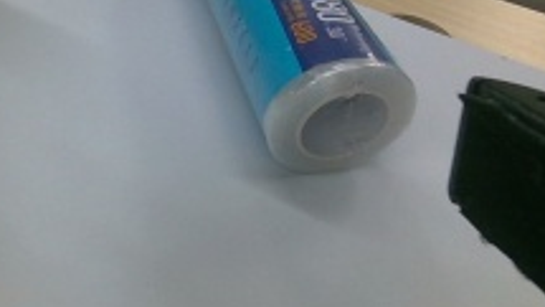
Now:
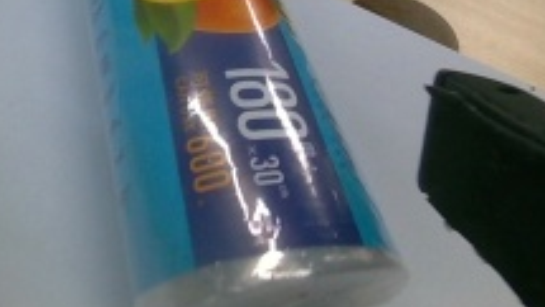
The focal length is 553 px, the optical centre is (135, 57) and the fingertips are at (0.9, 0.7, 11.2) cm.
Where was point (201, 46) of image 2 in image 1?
out of view
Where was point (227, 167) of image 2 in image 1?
[314, 32]
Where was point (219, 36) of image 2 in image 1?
out of view
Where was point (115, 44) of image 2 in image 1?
out of view
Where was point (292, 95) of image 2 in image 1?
[344, 7]
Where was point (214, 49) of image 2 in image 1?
out of view
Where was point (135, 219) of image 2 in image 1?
[262, 68]
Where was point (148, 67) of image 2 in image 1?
[262, 0]
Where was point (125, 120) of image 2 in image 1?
[250, 27]
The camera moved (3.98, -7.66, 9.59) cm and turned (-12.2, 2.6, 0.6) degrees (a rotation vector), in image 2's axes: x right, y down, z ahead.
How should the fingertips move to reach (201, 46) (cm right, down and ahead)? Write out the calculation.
Same point in image 1: out of view, so can't triangulate
Depth by eye: about 12.6 cm
Right of the camera = (x - centre x) * depth / focal length = (201 - 135) * 12.6 / 553 = 1.5 cm
Down from the camera = (y - centre y) * depth / focal length = (46 - 57) * 12.6 / 553 = -0.3 cm
From the fingertips = (right, down, depth) - fingertips = (1.5, -0.3, 12.6) - (0.9, 0.7, 11.2) = (0.6, -1.0, 1.4) cm
Between the fingers? no
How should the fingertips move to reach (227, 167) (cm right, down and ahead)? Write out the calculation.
Same point in image 1: (314, 32)
Lens distortion: small
Corrected for the turn = (314, 32) rotated by (12.2, -2.6, -0.6) degrees = (291, -90)
Disparity in y = -90 - 167 = -257 px
Pixels from centre = -90 - 57 = -147 px
Depth = (focal length * move down - pixels from centre * move ahead) / disparity = (553 * (-7.66) - (-147) * 9.59) / (-257) = (-4235.98 - (-1409.73)) / (-257) = -2826.25 / (-257) = 11.0 cm
Right of the camera = (x - centre x) * depth / focal length = (227 - 135) * 11.0 / 553 = 1.8 cm
Down from the camera = (y - centre y) * depth / focal length = (167 - 57) * 11.0 / 553 = 2.2 cm
From the fingertips = (right, down, depth) - fingertips = (1.8, 2.2, 11.0) - (0.9, 0.7, 11.2) = (0.9, 1.5, -0.2) cm
Between the fingers? maybe
